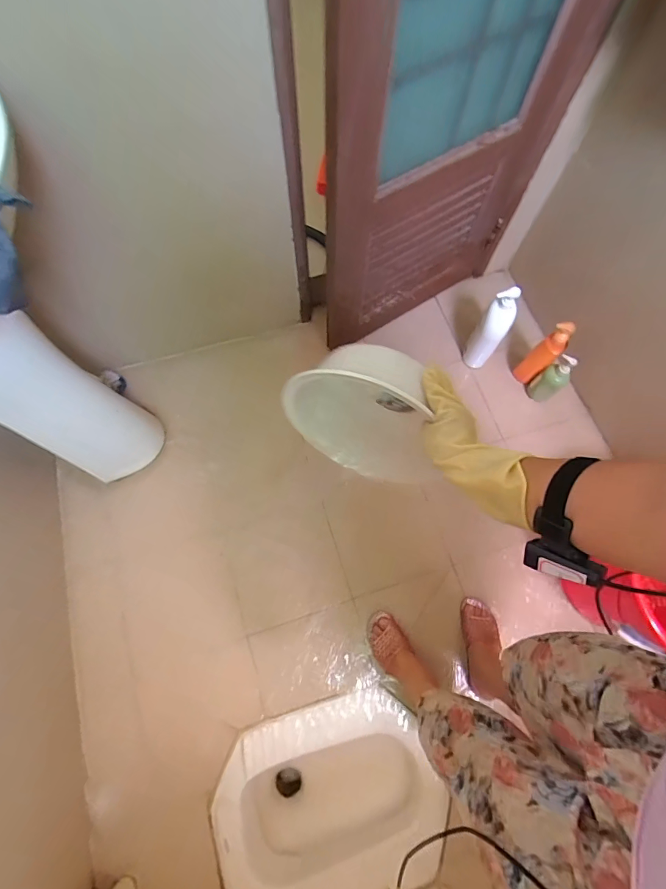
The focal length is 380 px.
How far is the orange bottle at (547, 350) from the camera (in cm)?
112.6
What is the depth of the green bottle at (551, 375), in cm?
112.9
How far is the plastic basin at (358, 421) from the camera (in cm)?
63.1
